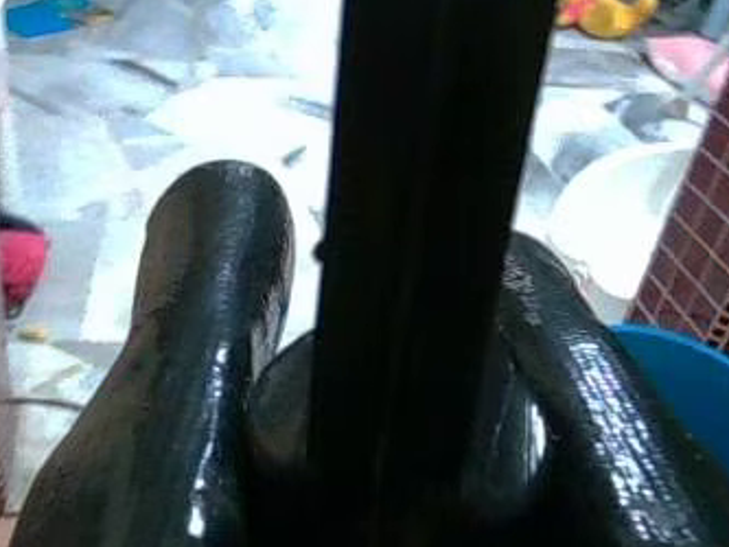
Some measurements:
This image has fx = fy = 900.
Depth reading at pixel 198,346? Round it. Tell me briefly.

Looking through the camera, pixel 198,346 is about 0.07 m away.

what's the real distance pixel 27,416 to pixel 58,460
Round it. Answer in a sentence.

The actual distance between pixel 27,416 and pixel 58,460 is close to 1.10 m.

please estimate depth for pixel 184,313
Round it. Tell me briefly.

The depth at pixel 184,313 is 0.07 m.

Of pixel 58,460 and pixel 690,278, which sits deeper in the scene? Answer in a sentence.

Comparing how far pixel 58,460 and pixel 690,278 are from the camera, the farther is pixel 690,278.

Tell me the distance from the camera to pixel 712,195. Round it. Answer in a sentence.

Seen from the camera, pixel 712,195 lies at a depth of 1.08 m.

